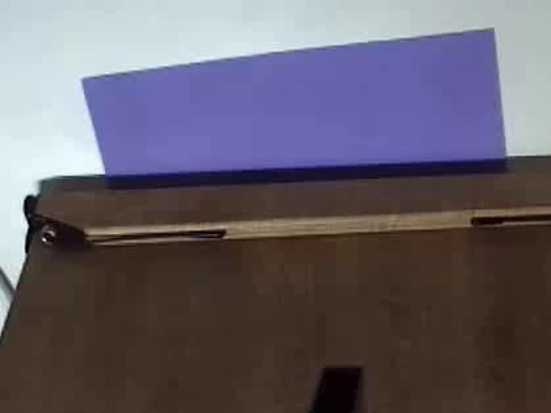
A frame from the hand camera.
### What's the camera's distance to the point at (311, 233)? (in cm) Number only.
61.6

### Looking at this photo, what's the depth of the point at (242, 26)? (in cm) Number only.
61.9

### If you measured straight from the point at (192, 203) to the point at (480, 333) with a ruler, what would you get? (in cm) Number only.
20.7

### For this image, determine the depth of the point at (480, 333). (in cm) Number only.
53.6

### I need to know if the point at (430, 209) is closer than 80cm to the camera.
Yes

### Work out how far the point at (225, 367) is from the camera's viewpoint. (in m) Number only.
0.544

